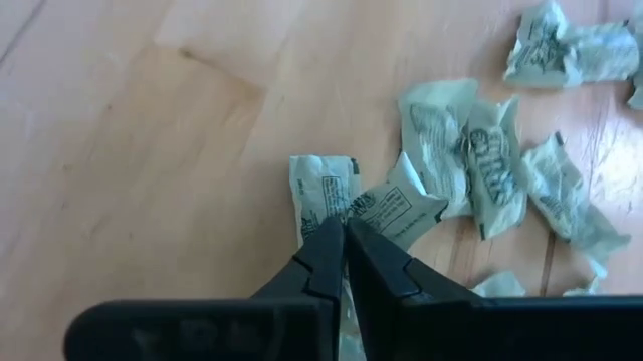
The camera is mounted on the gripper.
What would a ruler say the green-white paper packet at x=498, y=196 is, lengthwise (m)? Probably 0.052 meters.
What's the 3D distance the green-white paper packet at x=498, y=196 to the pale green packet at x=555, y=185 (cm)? 3.3 centimeters
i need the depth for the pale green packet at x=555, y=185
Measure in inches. It's 5.4 inches away.
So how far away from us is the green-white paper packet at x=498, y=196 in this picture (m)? The camera is 0.126 meters from the green-white paper packet at x=498, y=196.
